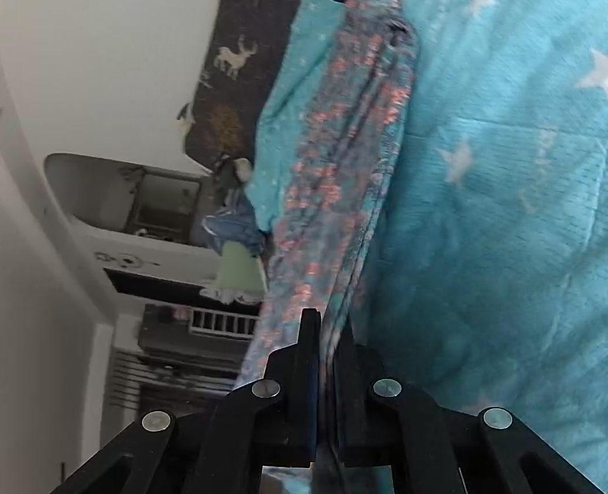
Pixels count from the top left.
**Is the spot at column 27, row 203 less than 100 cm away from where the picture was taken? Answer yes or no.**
No

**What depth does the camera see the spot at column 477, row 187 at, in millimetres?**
156 mm

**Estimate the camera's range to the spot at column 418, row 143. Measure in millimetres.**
211 mm

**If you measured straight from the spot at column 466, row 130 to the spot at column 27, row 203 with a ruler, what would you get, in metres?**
2.744 m

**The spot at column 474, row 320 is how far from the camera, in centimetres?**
14.7 cm

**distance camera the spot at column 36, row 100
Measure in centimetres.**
144.9 cm

